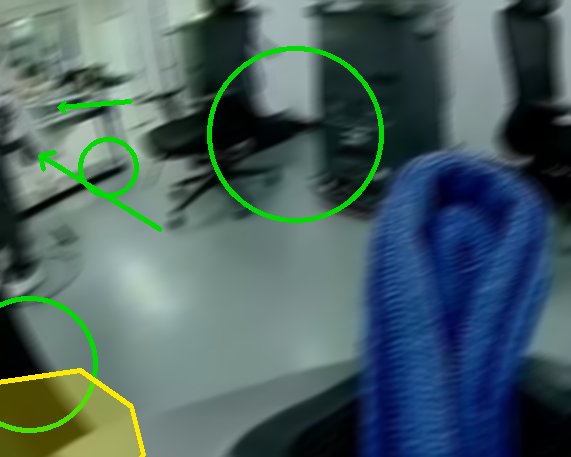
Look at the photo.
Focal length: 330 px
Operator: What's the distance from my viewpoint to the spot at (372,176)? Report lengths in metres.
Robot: 1.56
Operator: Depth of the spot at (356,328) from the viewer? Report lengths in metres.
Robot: 1.15
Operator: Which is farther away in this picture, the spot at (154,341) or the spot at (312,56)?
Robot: spot at (312,56)
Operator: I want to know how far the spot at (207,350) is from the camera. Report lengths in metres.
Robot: 1.26
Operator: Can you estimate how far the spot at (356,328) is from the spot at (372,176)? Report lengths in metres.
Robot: 0.75
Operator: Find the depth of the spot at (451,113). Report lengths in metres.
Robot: 1.79
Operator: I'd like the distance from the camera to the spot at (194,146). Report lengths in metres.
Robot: 1.75
